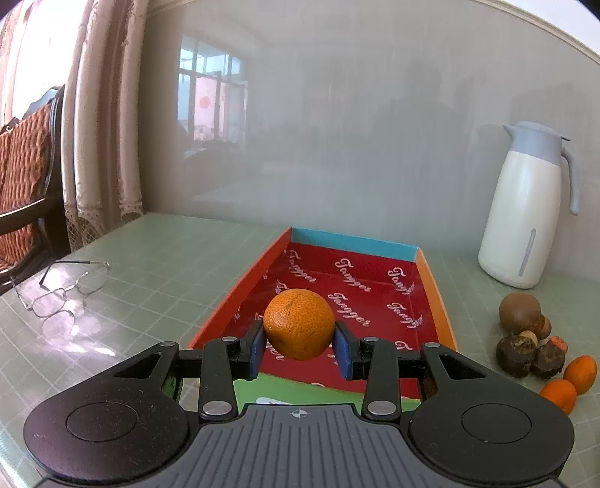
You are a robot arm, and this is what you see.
<question>Can you tell how far the surface at [443, 325] is from the camera, in centimetres? Return JSON.</question>
<answer>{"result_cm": 19.3}</answer>
<question>Can you tell how far the surface at [520, 320] is from the camera, in centimetres? Return JSON.</question>
<answer>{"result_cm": 23.3}</answer>
<question>Can you tell how far the surface at [447, 231] is from the camera, in centimetres? Return JSON.</question>
<answer>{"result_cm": 47.5}</answer>
<question>Can you tell how far the surface at [442, 52] is from the camera, in centimetres? Return JSON.</question>
<answer>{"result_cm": 35.1}</answer>
<question>Can you tell how far the surface at [388, 277] is from the camera, in centimetres? Return JSON.</question>
<answer>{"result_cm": 34.5}</answer>
<question>Can you tell how far the surface at [342, 85] is from the camera, in centimetres? Return JSON.</question>
<answer>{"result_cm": 42.8}</answer>
